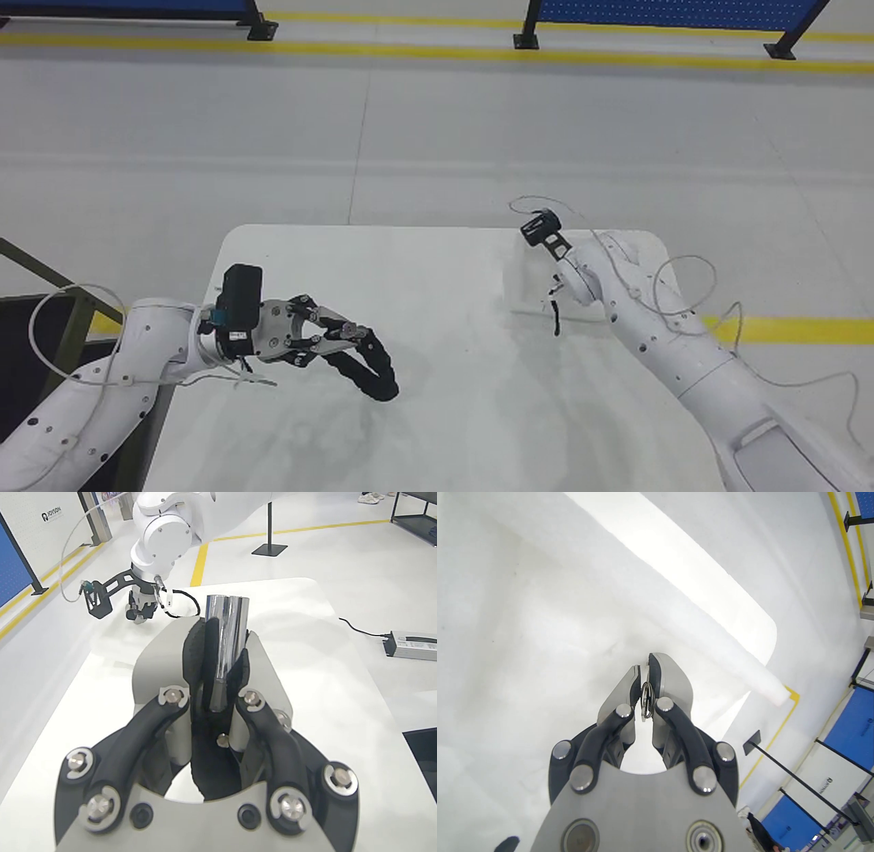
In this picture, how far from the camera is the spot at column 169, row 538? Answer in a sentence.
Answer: The spot at column 169, row 538 sits about 0.354m away.
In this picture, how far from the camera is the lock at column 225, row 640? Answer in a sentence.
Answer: The lock at column 225, row 640 sits about 0.103m away.
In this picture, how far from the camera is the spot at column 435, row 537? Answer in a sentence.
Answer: The spot at column 435, row 537 sits about 2.153m away.
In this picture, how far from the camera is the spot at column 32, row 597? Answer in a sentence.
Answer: The spot at column 32, row 597 sits about 2.375m away.
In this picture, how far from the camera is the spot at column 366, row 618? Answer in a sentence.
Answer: The spot at column 366, row 618 sits about 1.596m away.
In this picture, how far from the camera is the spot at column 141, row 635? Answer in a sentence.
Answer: The spot at column 141, row 635 sits about 0.596m away.
